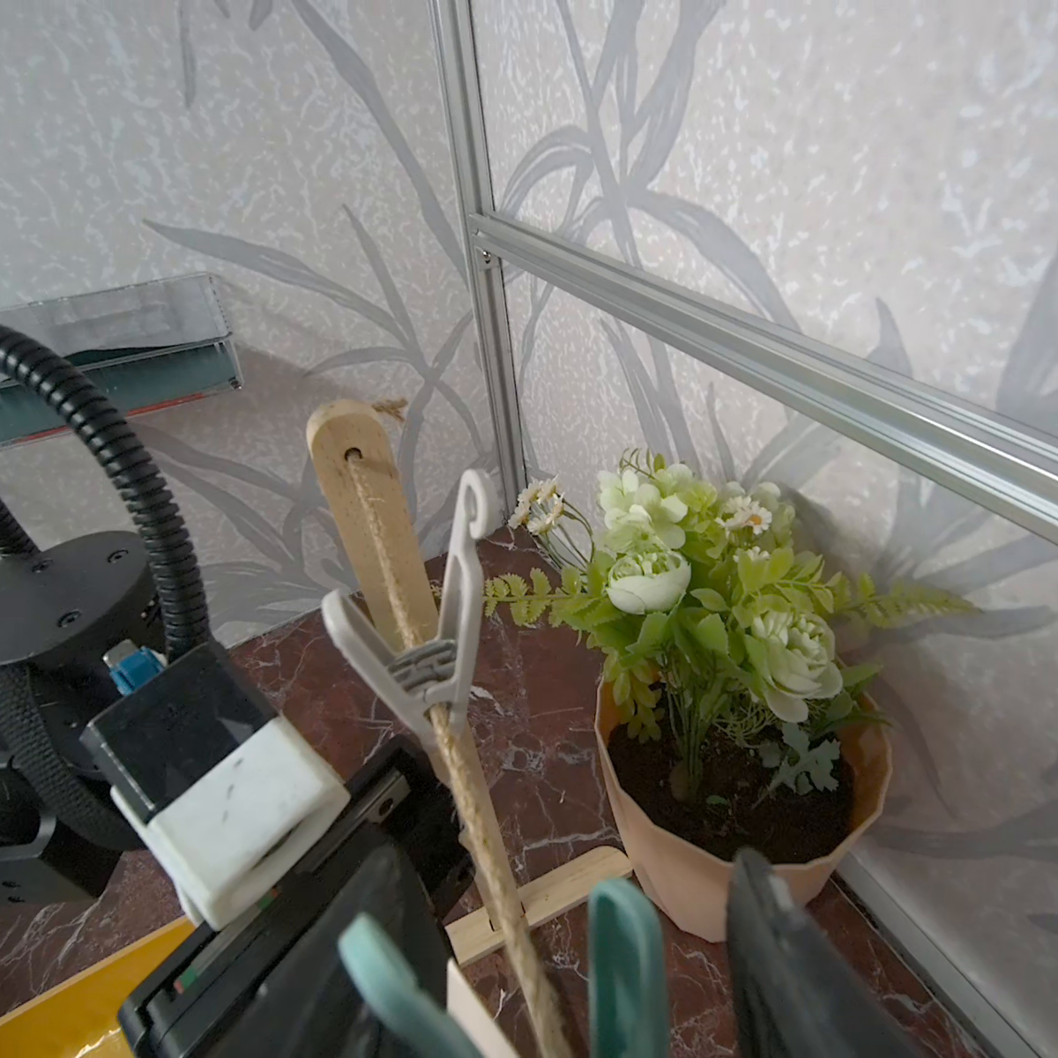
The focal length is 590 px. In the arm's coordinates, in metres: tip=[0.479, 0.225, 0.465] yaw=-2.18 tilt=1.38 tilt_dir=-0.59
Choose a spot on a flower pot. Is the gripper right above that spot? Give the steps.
Flower pot: pixel (681, 875)
Where the gripper would land: (575, 969)
Gap right in the picture ≈ 0.060 m
Gap up in the picture ≈ 0.139 m
Picture right, in the arm's axes = (cos(yaw), sin(yaw)) = (cos(-2.18), sin(-2.18)) = (-0.572, -0.820)
Picture up, in the arm's axes = (-sin(yaw), cos(yaw)) = (0.820, -0.572)
Move = gap right * picture right + gap up * picture up = 0.060 * (-0.572, -0.820) + 0.139 * (0.820, -0.572) = (0.080, -0.129) m
Target = tip + move = (0.479, 0.225) + (0.080, -0.129) = (0.559, 0.096) m
Distance to move = sqrt(0.080^2 + (-0.129)^2) = 0.152 m
Lined up (within 0.02 m)? 0.152 >= 0.02, so no
